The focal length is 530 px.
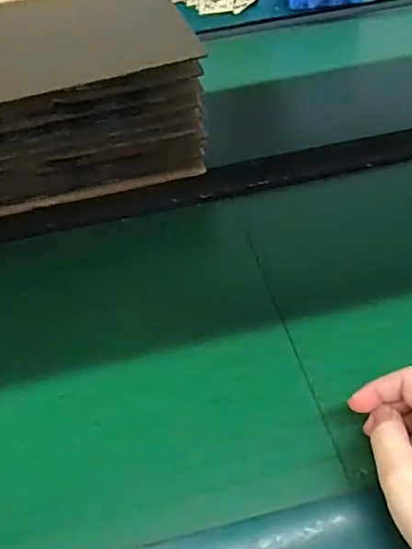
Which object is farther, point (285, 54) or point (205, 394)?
point (285, 54)

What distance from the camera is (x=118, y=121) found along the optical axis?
0.496 metres

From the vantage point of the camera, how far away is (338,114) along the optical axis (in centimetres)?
73.2

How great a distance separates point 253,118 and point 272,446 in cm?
50.4

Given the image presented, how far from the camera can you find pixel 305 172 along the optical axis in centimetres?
54.4

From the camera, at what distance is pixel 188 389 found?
16.01 inches

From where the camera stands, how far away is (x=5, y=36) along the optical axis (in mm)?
527

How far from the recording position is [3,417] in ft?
1.269

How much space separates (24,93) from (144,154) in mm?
127

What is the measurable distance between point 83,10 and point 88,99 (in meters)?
0.137

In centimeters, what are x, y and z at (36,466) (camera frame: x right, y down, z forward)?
(-11.7, 13.2, 36.2)

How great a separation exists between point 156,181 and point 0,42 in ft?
0.665

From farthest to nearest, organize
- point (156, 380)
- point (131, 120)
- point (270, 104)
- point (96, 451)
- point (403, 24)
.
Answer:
point (403, 24) > point (270, 104) > point (131, 120) > point (156, 380) > point (96, 451)

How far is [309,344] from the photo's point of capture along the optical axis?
414 mm

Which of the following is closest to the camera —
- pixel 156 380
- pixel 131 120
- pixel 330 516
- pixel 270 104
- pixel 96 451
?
pixel 330 516

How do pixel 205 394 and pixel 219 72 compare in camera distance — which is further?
pixel 219 72

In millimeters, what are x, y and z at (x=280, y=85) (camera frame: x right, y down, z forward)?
(101, -258, 724)

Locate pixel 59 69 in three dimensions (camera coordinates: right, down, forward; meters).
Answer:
(-0.128, -0.180, 0.466)

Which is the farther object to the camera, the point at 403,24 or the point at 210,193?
the point at 403,24

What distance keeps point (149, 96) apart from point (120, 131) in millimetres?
43

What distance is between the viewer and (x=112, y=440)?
38.0 cm

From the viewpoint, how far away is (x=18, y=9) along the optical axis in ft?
1.819

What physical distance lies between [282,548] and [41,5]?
1.817ft
